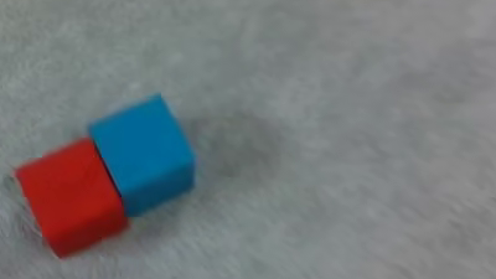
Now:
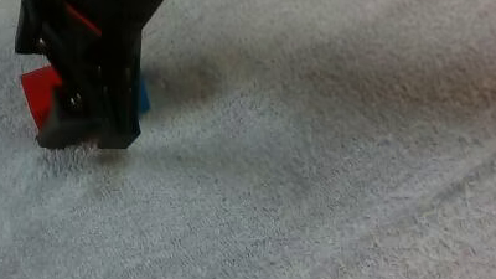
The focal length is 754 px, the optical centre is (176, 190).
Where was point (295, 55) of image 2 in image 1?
[389, 103]
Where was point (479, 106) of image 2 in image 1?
out of view
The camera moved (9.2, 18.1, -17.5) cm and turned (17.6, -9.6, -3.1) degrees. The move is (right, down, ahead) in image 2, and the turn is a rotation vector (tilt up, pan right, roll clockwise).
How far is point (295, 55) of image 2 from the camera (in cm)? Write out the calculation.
Same point in image 1: (389, 103)
Lens distortion: small
With the camera's turn undone = (389, 103) rotated by (-17.6, 9.6, 3.1) degrees = (537, 356)
Parallax in y = 356 − 55 = 301 px
Pixels from centre = 356 − 190 = 166 px
Depth = (focal length × move down − pixels from centre × move ahead) ÷ parallax = (754 × 18.1 − 166 × (-17.5)) ÷ 301 = (13647.4 − (-2905)) ÷ 301 = 16552.4 ÷ 301 = 55.0 cm
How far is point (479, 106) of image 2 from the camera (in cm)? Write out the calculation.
Same point in image 1: out of view, so can't triangulate
Estimated depth ≈ 50.3 cm
